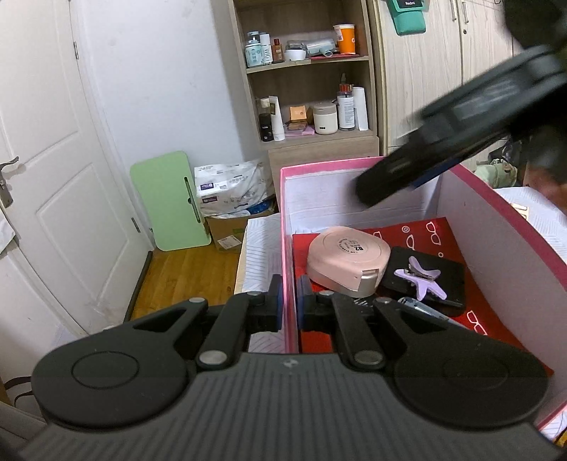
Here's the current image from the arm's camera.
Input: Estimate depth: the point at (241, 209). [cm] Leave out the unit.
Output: 132
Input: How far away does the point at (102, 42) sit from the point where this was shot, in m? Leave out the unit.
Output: 0.90
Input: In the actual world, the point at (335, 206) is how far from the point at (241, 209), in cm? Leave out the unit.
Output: 105
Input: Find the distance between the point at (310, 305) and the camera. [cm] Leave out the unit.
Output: 10
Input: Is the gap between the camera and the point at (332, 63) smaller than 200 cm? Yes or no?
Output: yes
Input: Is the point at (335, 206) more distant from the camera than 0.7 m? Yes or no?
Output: no
